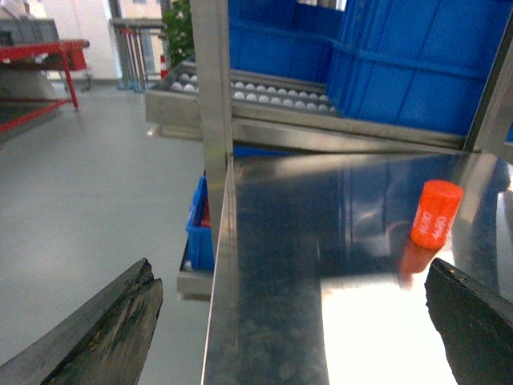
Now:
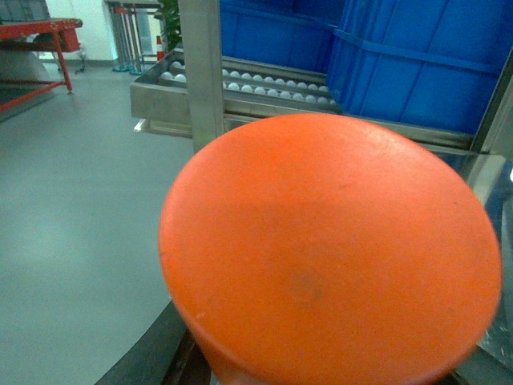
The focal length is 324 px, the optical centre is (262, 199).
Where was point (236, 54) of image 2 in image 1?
[240, 67]
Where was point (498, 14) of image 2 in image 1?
[482, 25]
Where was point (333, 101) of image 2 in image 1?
[332, 108]
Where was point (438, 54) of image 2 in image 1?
[430, 62]
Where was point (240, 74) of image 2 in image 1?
[245, 85]
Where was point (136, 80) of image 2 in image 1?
[150, 88]
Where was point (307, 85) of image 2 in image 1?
[308, 94]
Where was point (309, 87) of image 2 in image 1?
[309, 97]
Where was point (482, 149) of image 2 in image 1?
[474, 148]
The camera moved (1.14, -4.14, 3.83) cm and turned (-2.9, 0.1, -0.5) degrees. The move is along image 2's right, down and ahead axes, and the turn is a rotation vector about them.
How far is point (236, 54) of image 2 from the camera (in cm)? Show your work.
Same point in image 1: (240, 67)
Lens distortion: small
With the camera's turn undone = (240, 67) rotated by (2.9, -0.1, 0.5) degrees = (240, 47)
Disparity in y = 47 - 54 = -7 px, too small to triangulate
Depth ≈ 110.2 cm
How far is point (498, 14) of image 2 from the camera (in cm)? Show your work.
Same point in image 1: (482, 25)
Lens distortion: small
With the camera's turn undone = (482, 25) rotated by (2.9, -0.1, 0.5) degrees = (489, 5)
Disparity in x = 489 - 498 = -9 px, too small to triangulate
Depth ≈ 64.2 cm
